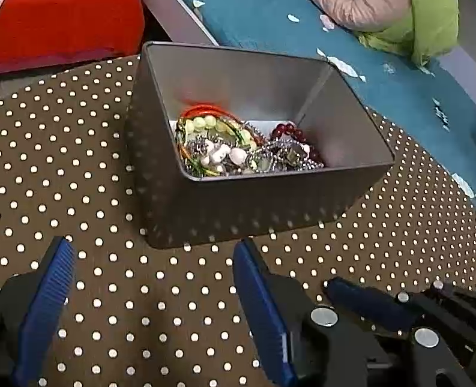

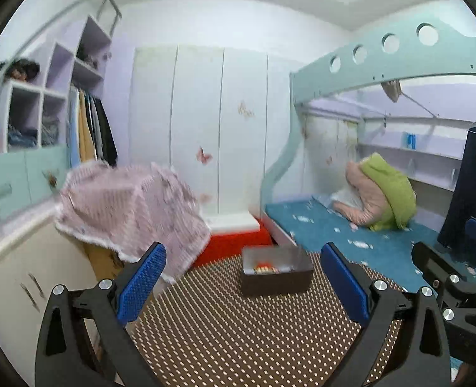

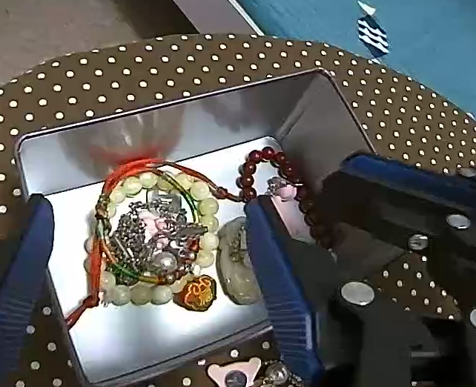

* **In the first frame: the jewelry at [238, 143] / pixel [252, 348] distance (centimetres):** 13.5
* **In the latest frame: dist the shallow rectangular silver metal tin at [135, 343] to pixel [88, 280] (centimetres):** 3.6
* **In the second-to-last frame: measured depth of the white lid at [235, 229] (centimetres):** 140.1
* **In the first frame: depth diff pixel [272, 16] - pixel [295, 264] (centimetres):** 81.3
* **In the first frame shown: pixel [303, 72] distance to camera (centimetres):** 25.3
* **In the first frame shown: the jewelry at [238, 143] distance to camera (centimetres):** 25.3
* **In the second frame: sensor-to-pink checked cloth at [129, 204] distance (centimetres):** 73.6
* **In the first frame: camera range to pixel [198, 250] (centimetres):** 20.8
